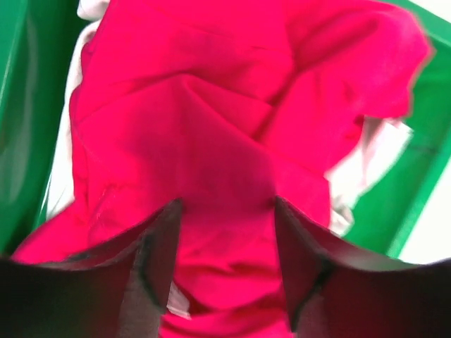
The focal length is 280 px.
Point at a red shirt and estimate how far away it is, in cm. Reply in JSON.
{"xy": [212, 127], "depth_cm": 12.8}
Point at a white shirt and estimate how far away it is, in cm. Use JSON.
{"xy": [373, 151], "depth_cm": 19.1}
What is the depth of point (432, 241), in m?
0.246
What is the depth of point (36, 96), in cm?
15.1
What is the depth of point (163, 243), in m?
0.107
